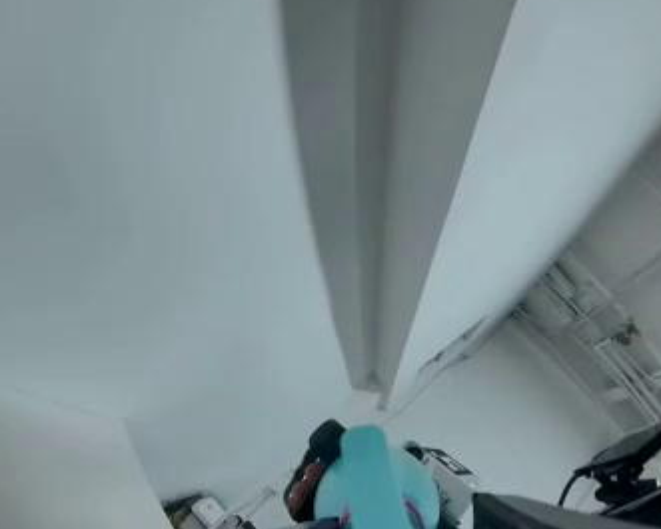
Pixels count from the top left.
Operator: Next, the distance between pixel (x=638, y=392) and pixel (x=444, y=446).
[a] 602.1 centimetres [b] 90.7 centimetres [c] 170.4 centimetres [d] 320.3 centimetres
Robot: c
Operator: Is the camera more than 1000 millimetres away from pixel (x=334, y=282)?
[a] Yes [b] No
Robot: b
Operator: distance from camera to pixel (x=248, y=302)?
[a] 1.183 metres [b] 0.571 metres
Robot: b
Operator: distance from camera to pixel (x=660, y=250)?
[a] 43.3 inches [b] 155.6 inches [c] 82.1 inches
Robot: a
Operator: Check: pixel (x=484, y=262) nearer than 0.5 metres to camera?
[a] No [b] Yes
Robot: a
